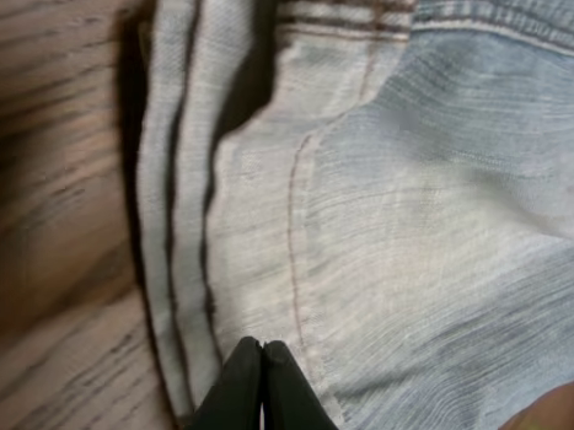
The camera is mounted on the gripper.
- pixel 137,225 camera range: 3.9 inches
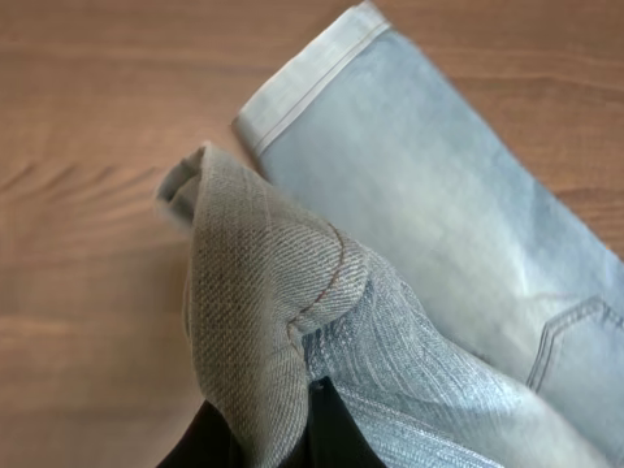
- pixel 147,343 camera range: 12.8 inches
